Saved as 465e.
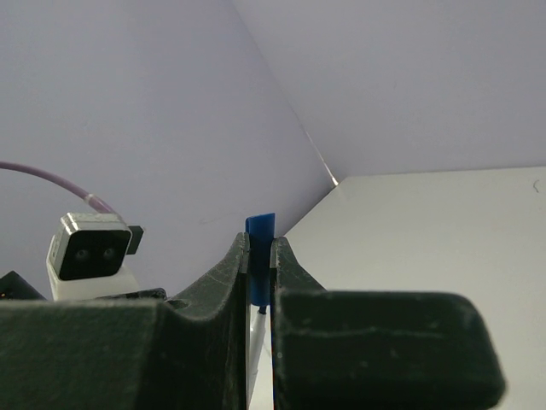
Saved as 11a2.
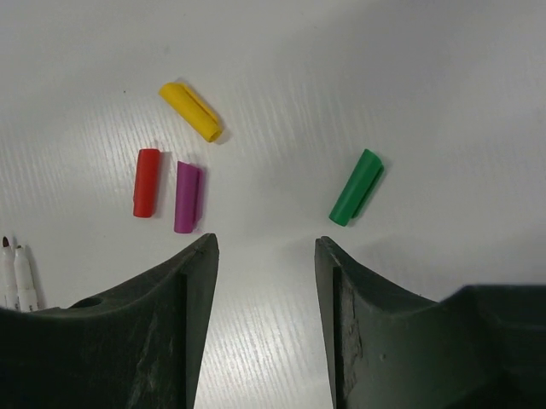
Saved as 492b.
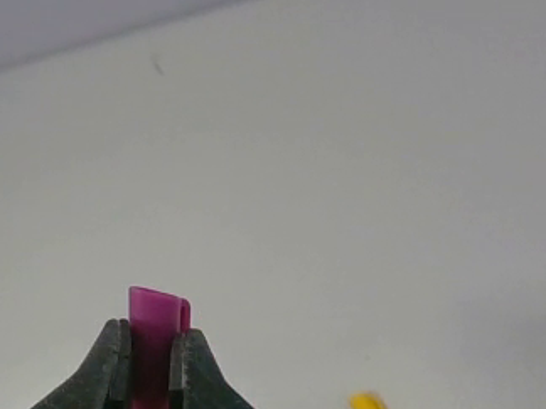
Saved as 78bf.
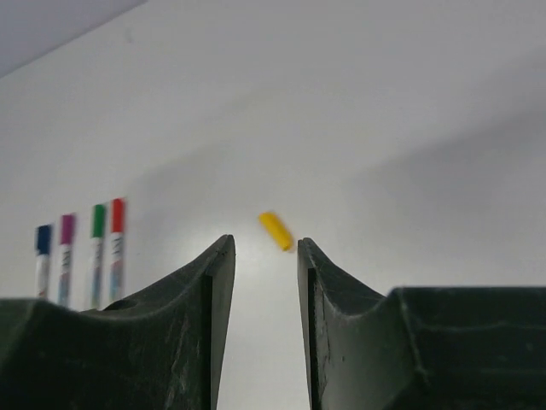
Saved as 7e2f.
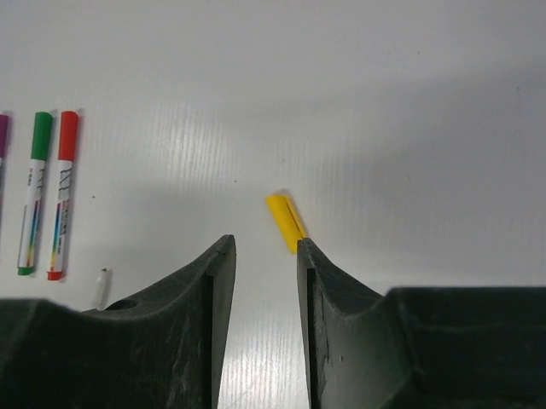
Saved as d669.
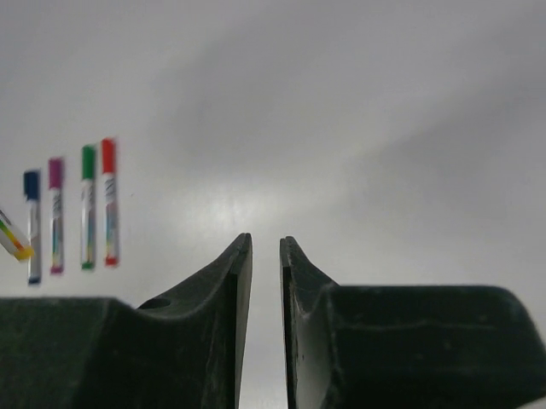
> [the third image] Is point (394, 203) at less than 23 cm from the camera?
No
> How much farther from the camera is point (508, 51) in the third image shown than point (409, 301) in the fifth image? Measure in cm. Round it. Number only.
45
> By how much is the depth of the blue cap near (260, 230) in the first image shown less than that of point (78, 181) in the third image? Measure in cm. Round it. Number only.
41
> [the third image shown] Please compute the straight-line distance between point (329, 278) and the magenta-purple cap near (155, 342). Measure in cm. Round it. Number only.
30
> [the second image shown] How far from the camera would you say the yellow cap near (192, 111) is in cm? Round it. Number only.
19
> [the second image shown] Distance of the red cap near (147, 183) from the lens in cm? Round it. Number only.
20
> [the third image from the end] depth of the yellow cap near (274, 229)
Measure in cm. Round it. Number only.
31
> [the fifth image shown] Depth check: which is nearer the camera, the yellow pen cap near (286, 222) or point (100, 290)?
yellow pen cap near (286, 222)
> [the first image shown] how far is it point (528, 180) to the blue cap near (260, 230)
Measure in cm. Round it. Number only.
58
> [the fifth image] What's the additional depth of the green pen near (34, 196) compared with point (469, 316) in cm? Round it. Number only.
25
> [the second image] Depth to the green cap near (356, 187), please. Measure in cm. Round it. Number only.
18
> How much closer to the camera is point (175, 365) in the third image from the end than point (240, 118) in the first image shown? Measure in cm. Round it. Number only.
77
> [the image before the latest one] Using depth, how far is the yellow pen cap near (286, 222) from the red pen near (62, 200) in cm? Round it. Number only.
20
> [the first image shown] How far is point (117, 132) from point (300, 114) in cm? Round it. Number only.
47
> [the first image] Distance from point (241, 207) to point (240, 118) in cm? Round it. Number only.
22
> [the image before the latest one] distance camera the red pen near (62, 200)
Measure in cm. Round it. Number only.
28
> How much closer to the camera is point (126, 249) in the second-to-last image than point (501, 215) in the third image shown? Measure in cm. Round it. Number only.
15
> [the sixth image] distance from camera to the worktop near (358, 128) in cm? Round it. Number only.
28
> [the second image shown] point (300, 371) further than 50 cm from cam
No
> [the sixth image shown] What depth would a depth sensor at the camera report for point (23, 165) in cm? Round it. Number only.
43
